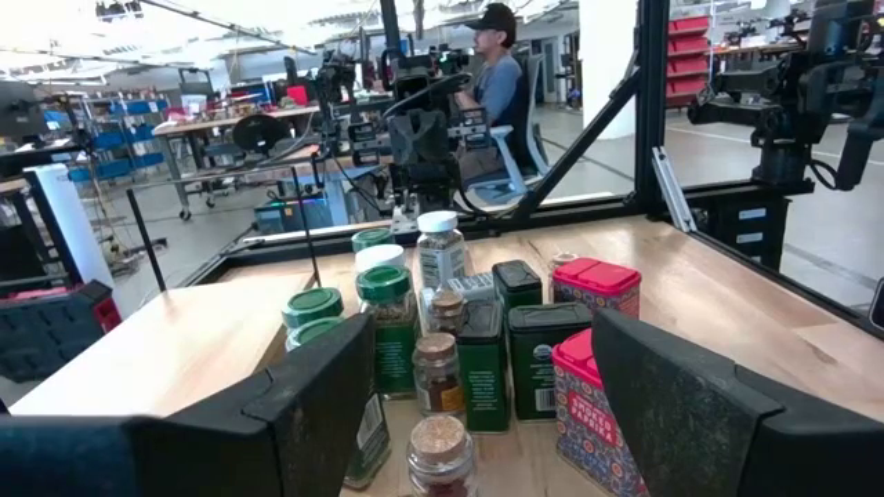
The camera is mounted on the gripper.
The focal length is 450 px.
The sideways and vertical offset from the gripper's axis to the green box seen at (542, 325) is 57mm to the right and 98mm down.
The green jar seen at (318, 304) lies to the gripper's left.
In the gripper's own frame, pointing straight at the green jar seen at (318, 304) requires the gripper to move down.
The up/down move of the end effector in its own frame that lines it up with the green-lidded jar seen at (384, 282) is 87mm down.
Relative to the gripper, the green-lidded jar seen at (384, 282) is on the left.
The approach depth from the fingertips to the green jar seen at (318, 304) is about 195mm.
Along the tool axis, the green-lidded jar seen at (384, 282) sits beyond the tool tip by 228mm.
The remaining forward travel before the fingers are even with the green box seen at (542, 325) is 179mm.
